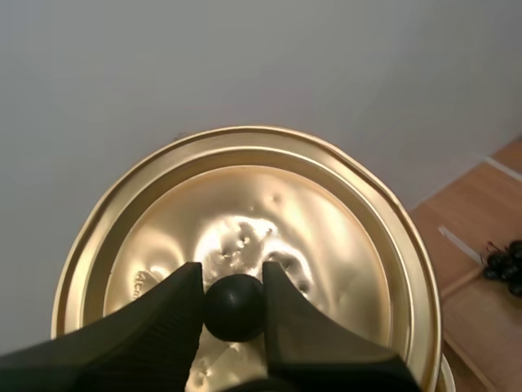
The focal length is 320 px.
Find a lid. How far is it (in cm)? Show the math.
Position in the image: (231, 199)
Edges: (88, 220), (431, 270)
Span in the image = sqrt((431 - 88)^2 + (270 - 220)^2) = 347 px
Actual span: about 15.4 cm
Depth = focal length * actual span / span in the image = 320 * 15.4 / 347 = 14.2 cm
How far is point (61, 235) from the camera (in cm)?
30.3
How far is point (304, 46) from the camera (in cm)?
30.1
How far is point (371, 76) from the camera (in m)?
0.37
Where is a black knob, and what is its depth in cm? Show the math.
Position in the image: (234, 302)
Edges: (234, 274), (234, 340)
Span in the image = 340 - 274 = 66 px
Actual span: about 2.4 cm
Depth = focal length * actual span / span in the image = 320 * 2.4 / 66 = 11.6 cm
